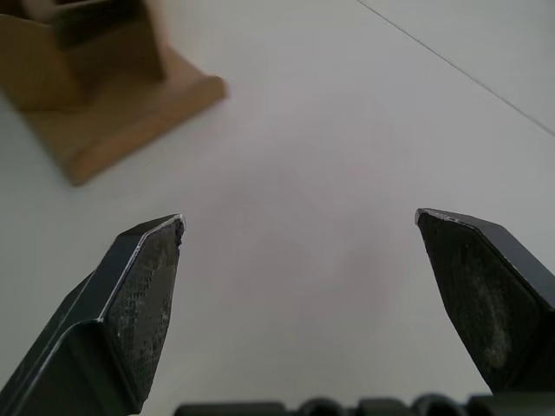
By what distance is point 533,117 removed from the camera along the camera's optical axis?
8.77 inches

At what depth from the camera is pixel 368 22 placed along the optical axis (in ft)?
0.891

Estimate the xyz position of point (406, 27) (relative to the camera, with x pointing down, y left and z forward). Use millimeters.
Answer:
(-142, -102, 267)

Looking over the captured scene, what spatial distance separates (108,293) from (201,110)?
163 mm

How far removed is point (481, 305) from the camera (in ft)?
0.235

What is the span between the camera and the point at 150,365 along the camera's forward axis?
7.3cm

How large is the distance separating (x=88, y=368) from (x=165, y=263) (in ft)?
0.105

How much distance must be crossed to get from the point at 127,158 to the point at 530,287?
0.187 m

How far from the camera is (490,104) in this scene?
22.7 cm

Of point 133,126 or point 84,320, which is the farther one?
point 133,126

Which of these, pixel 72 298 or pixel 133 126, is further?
pixel 133 126

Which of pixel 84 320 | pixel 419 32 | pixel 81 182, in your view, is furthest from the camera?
pixel 419 32

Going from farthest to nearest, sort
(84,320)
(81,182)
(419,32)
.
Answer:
(419,32)
(81,182)
(84,320)

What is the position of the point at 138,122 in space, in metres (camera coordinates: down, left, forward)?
(-0.046, 0.077, 0.185)

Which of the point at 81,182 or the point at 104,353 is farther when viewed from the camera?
the point at 81,182

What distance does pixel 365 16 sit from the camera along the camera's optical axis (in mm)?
276

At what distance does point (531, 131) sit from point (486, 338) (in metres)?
0.202

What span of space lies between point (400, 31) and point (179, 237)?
0.252 meters

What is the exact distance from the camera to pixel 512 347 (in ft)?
0.207

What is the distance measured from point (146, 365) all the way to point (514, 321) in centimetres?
7.3

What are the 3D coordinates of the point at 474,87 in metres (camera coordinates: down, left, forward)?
(-0.083, -0.138, 0.234)

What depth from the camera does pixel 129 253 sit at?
70mm

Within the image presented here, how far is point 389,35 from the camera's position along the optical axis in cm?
26.2
